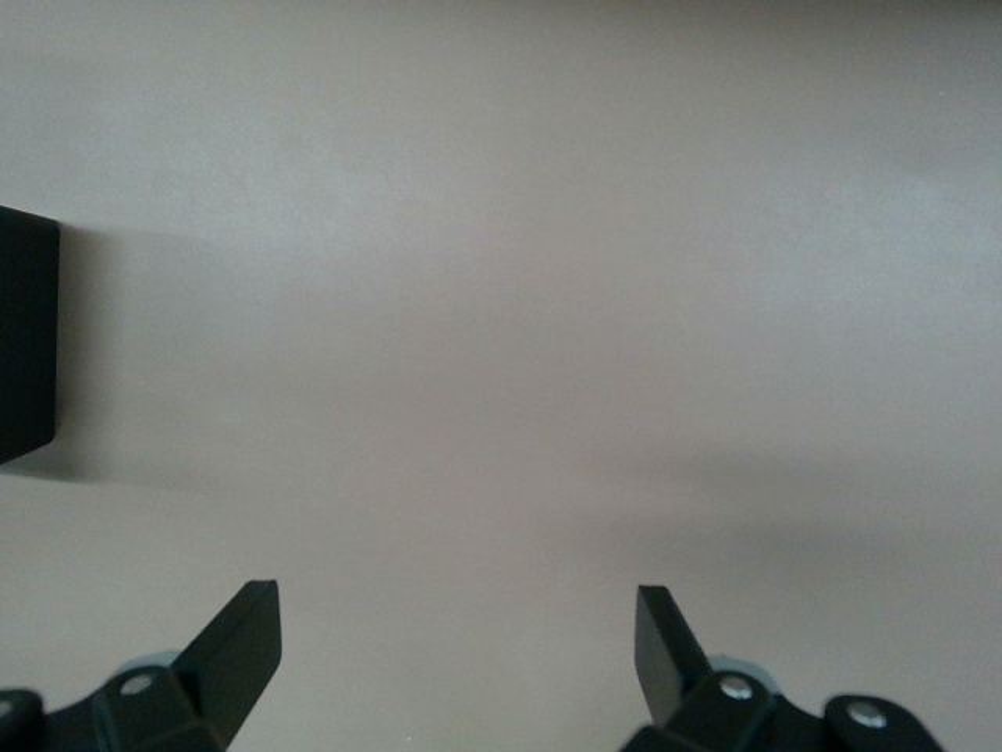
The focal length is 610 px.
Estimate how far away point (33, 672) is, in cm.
64.0
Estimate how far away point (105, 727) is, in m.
0.102
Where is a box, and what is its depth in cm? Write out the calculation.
Position in the image: (25, 339)
Opposite edges: (30, 213), (30, 451)
Size in the image = 451 − 213 = 238 px
Real size ≈ 22.3 cm
Distance from the camera = focal length × real size ÷ size in the image = 610 × 22.3 ÷ 238 = 57.2 cm
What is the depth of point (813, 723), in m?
0.102
